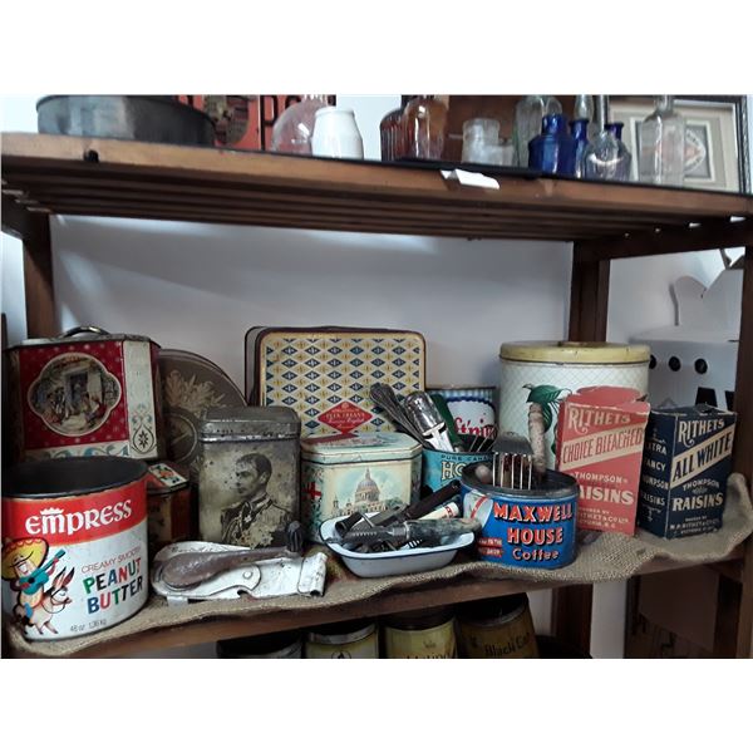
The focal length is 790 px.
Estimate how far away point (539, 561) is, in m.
0.877
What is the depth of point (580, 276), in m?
1.308
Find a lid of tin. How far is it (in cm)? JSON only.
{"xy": [575, 352], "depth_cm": 99.8}
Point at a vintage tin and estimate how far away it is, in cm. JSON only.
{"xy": [331, 374], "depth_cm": 104.2}
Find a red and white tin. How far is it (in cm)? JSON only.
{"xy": [85, 395], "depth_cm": 88.2}
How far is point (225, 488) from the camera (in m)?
0.855
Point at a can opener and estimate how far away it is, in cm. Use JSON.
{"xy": [242, 576], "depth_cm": 82.7}
